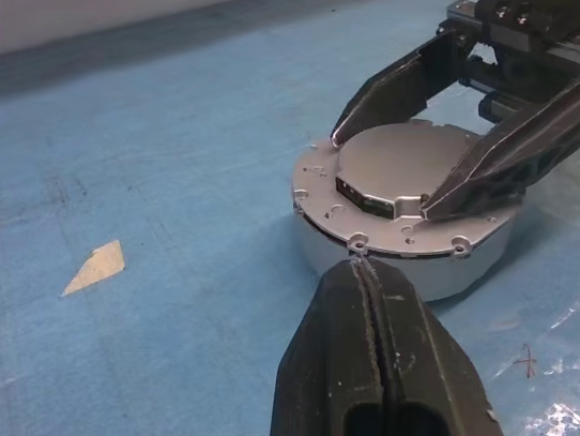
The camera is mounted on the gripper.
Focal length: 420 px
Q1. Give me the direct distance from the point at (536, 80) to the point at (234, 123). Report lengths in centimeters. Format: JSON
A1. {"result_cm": 22}

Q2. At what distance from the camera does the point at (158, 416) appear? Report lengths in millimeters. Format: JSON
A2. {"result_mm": 155}

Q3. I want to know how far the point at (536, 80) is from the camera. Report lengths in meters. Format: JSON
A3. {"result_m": 0.17}

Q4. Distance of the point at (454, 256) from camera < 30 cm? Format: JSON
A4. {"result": true}

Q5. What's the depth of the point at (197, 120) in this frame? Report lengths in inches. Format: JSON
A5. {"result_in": 14}

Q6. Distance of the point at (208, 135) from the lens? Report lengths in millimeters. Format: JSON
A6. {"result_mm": 327}

